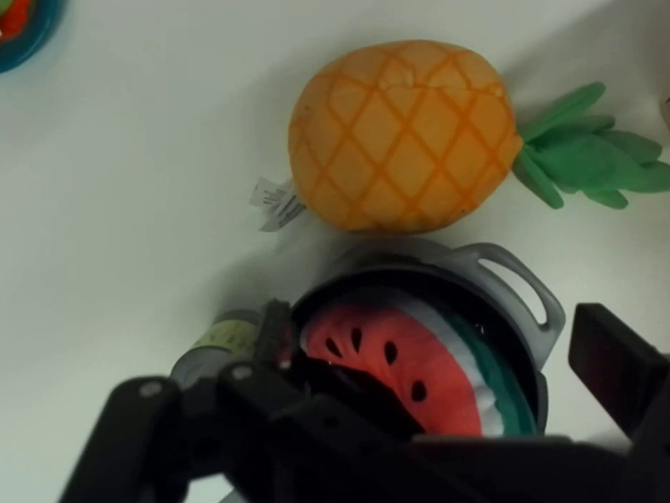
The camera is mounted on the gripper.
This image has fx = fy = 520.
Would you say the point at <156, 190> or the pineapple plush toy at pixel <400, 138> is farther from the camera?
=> point at <156, 190>
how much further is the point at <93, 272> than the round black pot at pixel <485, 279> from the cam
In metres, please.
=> 0.103
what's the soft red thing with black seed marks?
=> it's a plush watermelon slice.
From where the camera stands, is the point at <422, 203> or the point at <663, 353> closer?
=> point at <422, 203>
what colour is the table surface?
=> it's white.
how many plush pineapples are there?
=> just one
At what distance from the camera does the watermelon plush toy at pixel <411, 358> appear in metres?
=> 0.214
